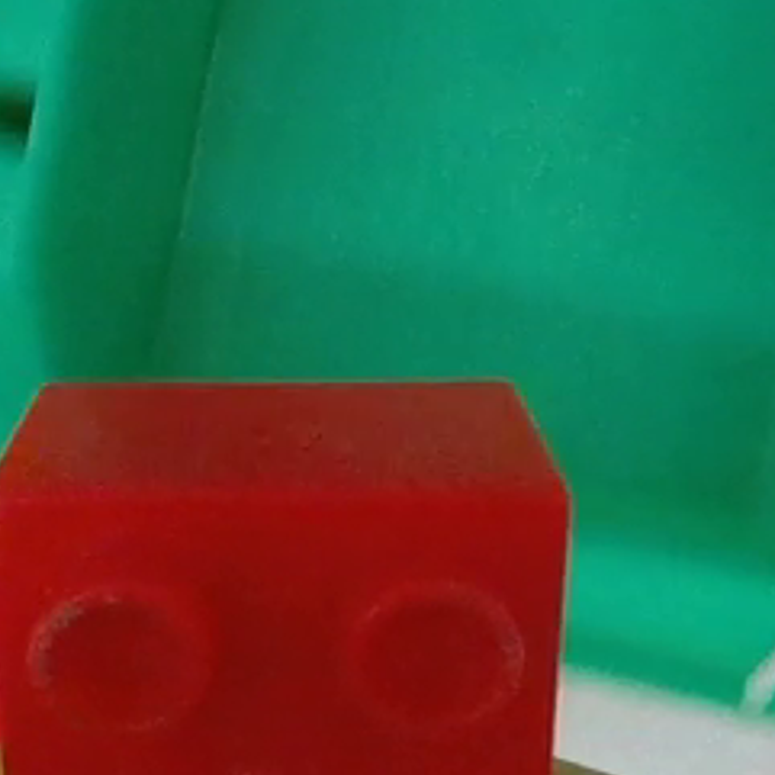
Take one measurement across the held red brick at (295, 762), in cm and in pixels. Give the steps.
Physical size ~ 2.9 cm
Edge pixels: (4, 762), (551, 762)
Apparent size = 551 - 4 = 547 px
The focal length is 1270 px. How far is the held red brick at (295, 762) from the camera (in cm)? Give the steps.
Distance = focal length * physical size / apparent size = 1270 * 2.9 / 547 = 6.7 cm
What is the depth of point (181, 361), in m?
0.20
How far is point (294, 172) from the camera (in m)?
0.20
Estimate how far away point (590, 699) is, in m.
0.20
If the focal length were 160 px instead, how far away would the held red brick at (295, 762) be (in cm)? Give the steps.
Distance = focal length * physical size / apparent size = 160 * 2.9 / 547 = 0.8 cm
